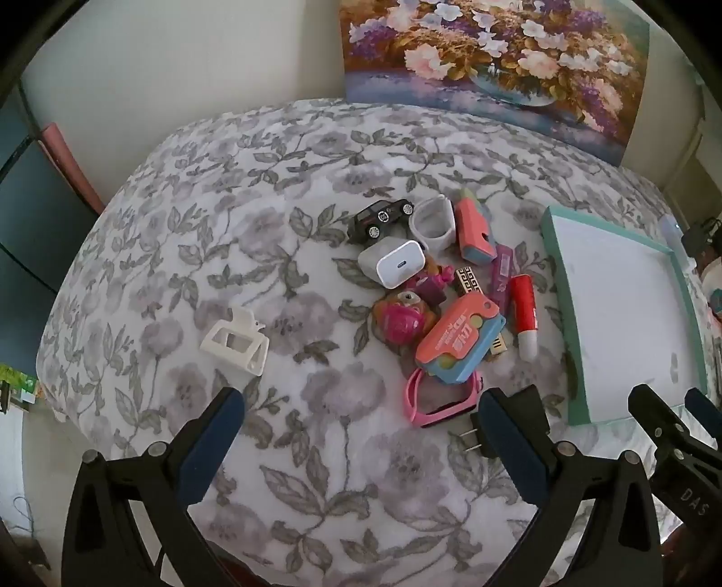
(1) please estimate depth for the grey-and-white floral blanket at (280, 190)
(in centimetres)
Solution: That's 31.3 centimetres.
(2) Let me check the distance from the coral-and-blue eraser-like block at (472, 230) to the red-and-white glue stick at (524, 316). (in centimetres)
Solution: About 8.9 centimetres, straight-line.
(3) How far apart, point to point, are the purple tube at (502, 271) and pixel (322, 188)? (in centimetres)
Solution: 22.0 centimetres
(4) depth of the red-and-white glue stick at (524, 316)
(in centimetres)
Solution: 20.3 centimetres from the camera.
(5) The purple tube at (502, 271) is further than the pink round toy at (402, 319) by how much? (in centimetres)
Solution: About 3.6 centimetres further away.
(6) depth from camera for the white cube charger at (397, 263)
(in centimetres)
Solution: That's 21.2 centimetres.
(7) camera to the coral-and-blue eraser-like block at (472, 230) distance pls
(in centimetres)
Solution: 23.0 centimetres from the camera.
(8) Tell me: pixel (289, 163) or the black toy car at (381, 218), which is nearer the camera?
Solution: The black toy car at (381, 218) is in front.
